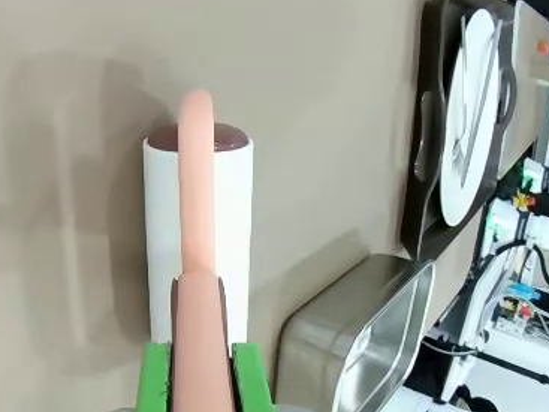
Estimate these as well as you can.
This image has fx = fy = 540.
In the comparison between point [454, 265] and point [94, 336], the closer to the camera is point [94, 336].
The picture puts point [72, 188] at a depth of 19 centimetres.
Point [497, 277] lies at roughly 219 centimetres from the camera.
Point [425, 143] sits 50 centimetres from the camera.
From the viewpoint of this photo, point [307, 141] is 33 centimetres away.
Looking through the camera, point [9, 292] is about 18 centimetres away.
